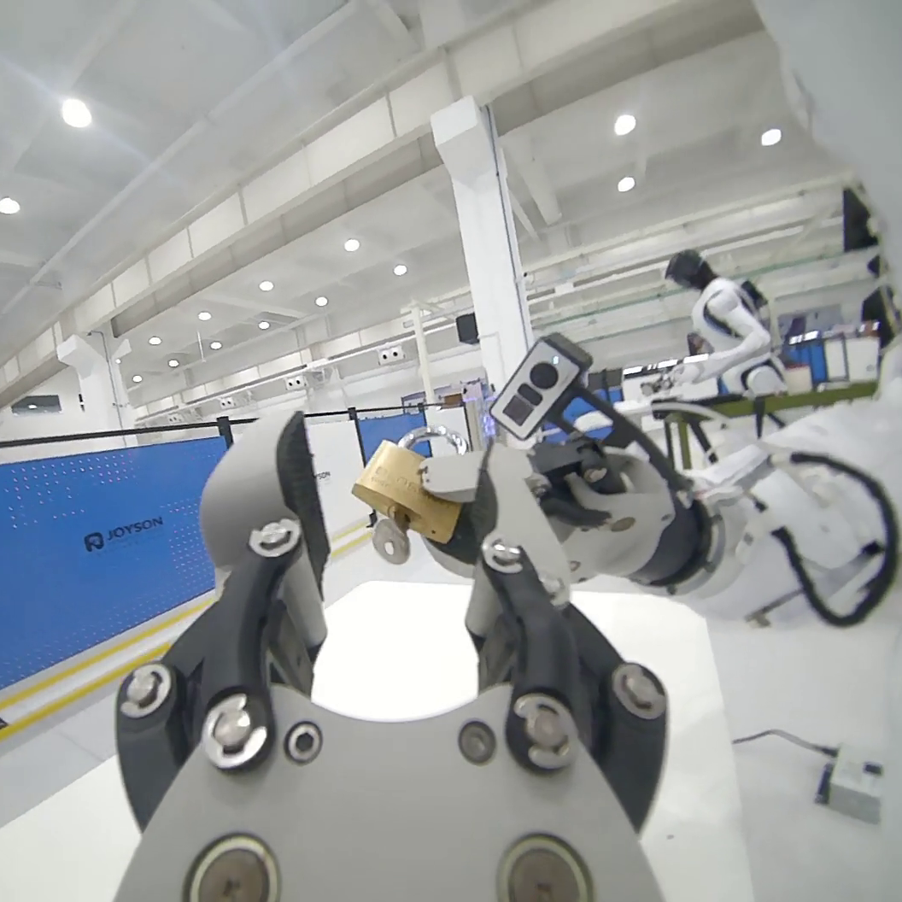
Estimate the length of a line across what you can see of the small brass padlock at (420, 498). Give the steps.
Actual size ≈ 4.6 cm
Endpoints: (368, 462), (456, 523)
Size in the image = √((456 − 368)² + (523 − 462)²) = 107 px
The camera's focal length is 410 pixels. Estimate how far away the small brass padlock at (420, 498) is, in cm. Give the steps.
Distance = focal length × actual size ÷ size in the image = 410 × 4.6 ÷ 107 = 17.6 cm
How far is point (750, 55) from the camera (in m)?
5.170
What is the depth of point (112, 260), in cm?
886.0
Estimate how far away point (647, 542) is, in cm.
20.3
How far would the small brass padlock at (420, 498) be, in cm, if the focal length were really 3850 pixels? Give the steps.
Distance = focal length × actual size ÷ size in the image = 3850 × 4.6 ÷ 107 = 165.5 cm
